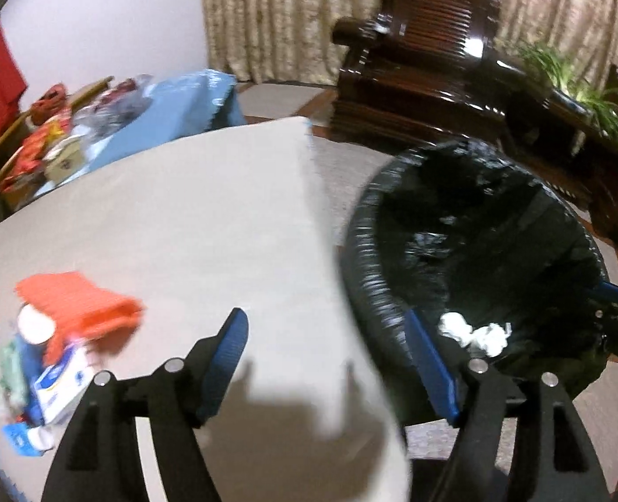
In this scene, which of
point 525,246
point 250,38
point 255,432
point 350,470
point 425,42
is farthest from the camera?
point 250,38

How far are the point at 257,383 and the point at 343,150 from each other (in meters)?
1.206

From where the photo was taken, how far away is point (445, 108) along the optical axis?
89.5 centimetres

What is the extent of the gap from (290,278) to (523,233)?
1.066ft

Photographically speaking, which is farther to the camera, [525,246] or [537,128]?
[537,128]

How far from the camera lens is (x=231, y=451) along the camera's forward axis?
0.159m

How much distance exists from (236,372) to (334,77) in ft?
7.032

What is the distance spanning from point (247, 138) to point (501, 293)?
463mm

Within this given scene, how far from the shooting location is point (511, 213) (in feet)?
0.994

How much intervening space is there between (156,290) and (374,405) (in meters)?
0.233

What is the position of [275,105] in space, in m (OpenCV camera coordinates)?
(-0.241, -0.971, 1.620)

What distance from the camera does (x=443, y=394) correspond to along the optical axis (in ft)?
0.213

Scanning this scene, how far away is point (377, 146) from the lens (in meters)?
1.228

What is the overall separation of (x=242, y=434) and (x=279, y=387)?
5.1 centimetres

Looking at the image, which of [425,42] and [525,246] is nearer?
[525,246]

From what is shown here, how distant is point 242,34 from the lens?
1.656 meters

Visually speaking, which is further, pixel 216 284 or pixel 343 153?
pixel 343 153

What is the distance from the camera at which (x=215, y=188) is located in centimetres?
33.3

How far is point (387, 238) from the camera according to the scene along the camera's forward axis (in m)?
0.294

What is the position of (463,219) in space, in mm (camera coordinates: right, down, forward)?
(228, -46, 351)

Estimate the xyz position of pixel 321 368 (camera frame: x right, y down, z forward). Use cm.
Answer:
(0.9, 9.3, 19.9)

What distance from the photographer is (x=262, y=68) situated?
1.878 m

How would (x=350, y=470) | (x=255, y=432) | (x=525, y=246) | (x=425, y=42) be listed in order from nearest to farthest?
(x=350, y=470)
(x=255, y=432)
(x=525, y=246)
(x=425, y=42)
